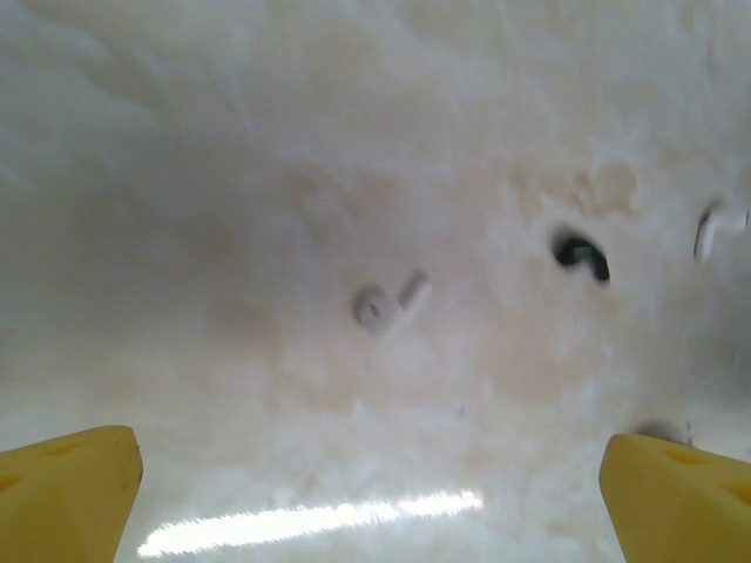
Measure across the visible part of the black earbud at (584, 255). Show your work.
Actual size ≈ 2.7 cm
Endpoints: (554, 242), (608, 266)
Size in pixels = sqrt((608 - 554)^2 + (266 - 242)^2) = 59 px
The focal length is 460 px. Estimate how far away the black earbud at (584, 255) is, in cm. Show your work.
Distance from the camera = focal length * actual size / size in pixels = 460 * 2.7 / 59 = 21.1 cm
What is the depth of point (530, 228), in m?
0.20
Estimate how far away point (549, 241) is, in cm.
20.7
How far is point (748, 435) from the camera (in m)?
0.26
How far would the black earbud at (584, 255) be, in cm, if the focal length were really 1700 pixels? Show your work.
Distance from the camera = focal length * actual size / size in pixels = 1700 * 2.7 / 59 = 77.8 cm
